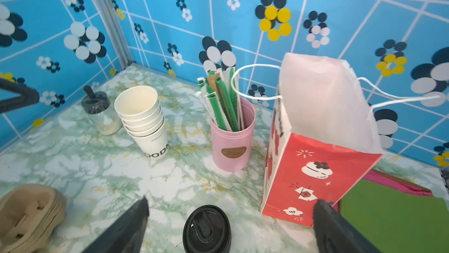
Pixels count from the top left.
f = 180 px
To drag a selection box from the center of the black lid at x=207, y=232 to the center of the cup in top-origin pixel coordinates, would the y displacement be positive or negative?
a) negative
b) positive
a
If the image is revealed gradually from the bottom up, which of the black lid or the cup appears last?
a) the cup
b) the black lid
a
